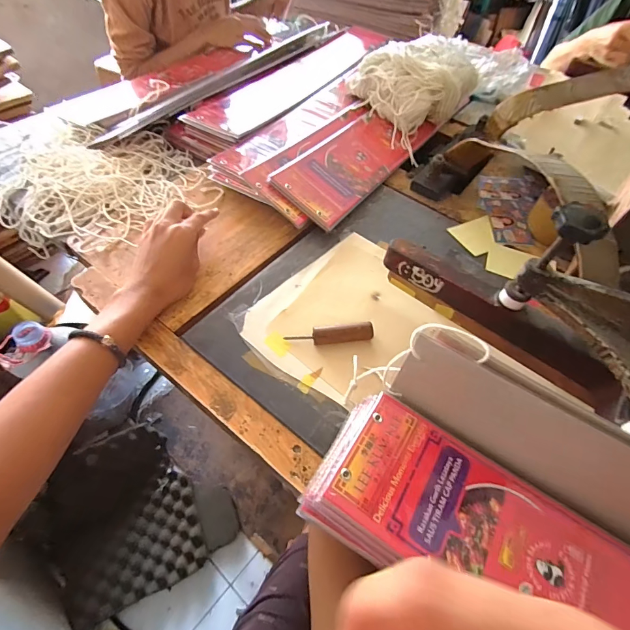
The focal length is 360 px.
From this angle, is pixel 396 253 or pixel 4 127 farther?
pixel 4 127

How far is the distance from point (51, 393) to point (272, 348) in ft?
0.644

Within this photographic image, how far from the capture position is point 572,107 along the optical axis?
78.8 cm

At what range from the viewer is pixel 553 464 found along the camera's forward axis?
16.60 inches

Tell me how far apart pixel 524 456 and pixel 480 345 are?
10.03 inches

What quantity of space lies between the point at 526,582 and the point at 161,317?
0.408 m

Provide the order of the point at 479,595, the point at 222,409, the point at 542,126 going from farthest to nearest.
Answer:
the point at 542,126 > the point at 222,409 > the point at 479,595

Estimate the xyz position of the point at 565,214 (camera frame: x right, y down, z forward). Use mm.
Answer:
(176, -71, 256)

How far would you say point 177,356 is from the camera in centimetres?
38.5

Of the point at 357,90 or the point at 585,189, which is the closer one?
the point at 585,189

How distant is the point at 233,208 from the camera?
1.743 feet

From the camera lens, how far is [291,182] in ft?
1.642

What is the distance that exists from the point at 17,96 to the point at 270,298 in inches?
54.41

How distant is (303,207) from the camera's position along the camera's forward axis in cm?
49.1

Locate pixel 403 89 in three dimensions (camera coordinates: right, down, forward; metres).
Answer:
(0.148, -0.376, 0.607)

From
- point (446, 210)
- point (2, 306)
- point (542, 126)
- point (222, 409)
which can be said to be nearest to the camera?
point (222, 409)

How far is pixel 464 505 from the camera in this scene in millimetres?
292

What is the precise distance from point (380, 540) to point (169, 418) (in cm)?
108.8

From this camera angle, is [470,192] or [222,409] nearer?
[222,409]

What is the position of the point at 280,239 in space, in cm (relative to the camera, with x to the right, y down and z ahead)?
(-4.7, -10.5, 50.1)

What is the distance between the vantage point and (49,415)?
28.1 cm

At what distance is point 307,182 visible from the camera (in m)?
0.510

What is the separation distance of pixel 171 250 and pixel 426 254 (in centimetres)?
27.4
